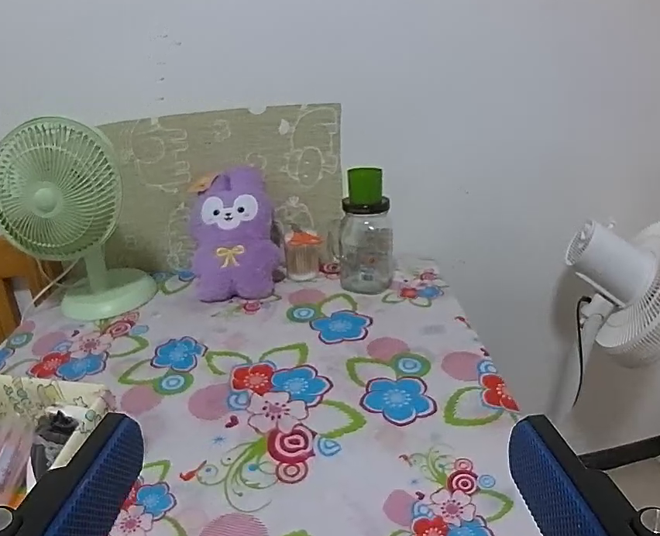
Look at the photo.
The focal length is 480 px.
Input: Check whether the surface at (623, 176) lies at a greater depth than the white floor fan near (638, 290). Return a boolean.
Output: true
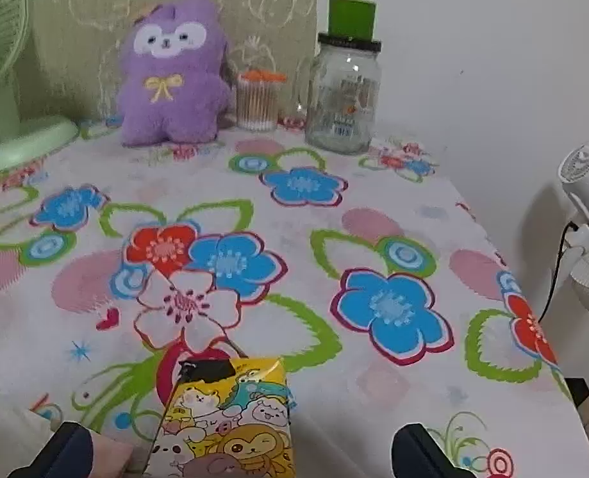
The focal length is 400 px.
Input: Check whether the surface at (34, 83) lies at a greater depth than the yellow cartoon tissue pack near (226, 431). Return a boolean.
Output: true
